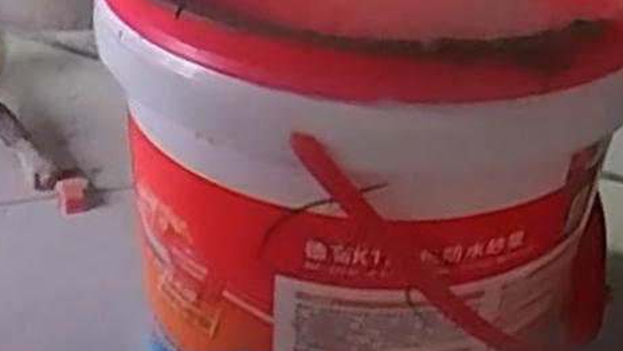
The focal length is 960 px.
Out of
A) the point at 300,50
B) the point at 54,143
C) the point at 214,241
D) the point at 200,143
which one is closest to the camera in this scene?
the point at 300,50

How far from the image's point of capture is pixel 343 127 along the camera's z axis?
43.1 centimetres

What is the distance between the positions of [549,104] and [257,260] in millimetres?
172

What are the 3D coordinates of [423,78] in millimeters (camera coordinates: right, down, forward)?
(49, -42, 422)

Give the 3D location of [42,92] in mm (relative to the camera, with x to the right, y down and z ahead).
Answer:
(-309, -96, 1084)

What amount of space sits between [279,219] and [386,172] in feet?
0.225

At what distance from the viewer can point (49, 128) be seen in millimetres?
997

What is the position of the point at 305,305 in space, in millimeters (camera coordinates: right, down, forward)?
(-4, 69, 511)

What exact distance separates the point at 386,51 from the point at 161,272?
224mm

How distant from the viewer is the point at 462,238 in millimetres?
483

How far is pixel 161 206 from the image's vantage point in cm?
54.4

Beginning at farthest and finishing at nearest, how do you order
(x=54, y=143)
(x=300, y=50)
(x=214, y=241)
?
(x=54, y=143), (x=214, y=241), (x=300, y=50)

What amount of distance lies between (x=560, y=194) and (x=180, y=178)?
0.200 metres

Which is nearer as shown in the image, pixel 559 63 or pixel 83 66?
pixel 559 63

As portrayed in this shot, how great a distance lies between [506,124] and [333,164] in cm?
8.0

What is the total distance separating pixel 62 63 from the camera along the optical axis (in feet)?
3.702

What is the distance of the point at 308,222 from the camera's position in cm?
47.7

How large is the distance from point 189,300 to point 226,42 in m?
0.187

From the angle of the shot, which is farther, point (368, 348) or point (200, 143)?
point (368, 348)

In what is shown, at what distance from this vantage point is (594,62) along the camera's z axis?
443 millimetres

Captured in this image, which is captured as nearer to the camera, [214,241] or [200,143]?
[200,143]

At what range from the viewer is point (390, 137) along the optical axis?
43.3cm

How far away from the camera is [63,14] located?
1128mm
